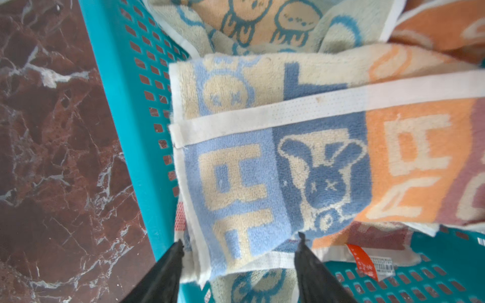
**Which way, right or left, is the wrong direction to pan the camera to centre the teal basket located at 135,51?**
Right.

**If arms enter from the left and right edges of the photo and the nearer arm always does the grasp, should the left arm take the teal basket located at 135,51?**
Yes.

